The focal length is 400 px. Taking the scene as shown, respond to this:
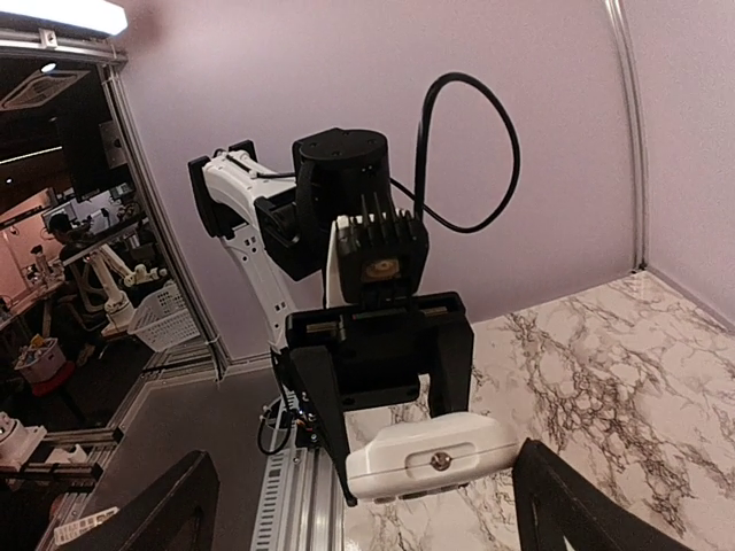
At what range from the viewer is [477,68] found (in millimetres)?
656

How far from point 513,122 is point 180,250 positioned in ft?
2.39

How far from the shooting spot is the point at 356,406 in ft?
0.76

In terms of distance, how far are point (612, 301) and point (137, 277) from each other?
137.2 cm

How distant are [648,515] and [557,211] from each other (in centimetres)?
62.1

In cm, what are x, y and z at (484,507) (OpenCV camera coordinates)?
(15.2, 28.5, 40.5)

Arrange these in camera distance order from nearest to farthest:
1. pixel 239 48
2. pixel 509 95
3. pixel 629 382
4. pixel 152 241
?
pixel 629 382 → pixel 239 48 → pixel 509 95 → pixel 152 241

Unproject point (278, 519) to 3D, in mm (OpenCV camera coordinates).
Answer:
(-109, 336, 461)

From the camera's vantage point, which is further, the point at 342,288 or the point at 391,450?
the point at 342,288

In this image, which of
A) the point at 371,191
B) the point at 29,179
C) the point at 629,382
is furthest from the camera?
the point at 29,179

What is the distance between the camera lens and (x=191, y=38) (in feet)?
2.04

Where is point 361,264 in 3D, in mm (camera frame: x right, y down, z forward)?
(1, -3, 160)

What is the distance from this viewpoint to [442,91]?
67.3 cm

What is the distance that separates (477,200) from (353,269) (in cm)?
65.2

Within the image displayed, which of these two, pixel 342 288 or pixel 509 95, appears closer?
pixel 342 288

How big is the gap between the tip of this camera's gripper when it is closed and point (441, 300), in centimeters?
14.5

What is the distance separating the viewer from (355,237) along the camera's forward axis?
150 millimetres

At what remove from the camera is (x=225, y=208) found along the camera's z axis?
1.669 ft

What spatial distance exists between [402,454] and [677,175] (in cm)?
84.3

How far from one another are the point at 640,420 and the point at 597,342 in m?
0.19

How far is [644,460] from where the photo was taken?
37.0 centimetres

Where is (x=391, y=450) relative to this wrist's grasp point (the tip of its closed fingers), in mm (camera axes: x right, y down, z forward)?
(6, -6, 1)

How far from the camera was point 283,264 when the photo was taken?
0.33 metres

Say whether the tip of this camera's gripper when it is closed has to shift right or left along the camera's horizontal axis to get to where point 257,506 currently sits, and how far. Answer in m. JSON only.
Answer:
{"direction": "left", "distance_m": 0.147}

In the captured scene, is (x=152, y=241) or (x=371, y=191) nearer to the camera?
(x=371, y=191)

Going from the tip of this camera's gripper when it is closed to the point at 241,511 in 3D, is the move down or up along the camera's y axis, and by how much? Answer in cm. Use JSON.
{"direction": "down", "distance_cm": 29.3}

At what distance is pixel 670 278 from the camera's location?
26.81 inches
